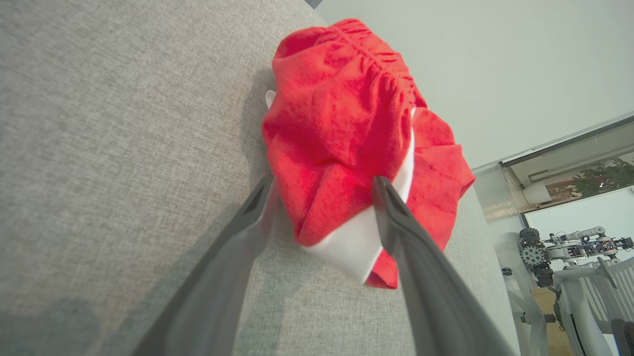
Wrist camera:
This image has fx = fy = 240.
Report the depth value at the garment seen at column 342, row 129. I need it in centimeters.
Estimated at 11.4 centimeters.
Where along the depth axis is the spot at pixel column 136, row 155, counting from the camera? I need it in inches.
It's roughly 3.8 inches from the lens.
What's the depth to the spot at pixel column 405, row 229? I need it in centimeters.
7.8 centimeters or so.
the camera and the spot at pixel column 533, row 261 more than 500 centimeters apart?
No.
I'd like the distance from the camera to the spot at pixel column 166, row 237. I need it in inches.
It's roughly 3.8 inches from the lens.
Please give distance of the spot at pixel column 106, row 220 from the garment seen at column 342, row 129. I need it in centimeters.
It's about 10.0 centimeters.
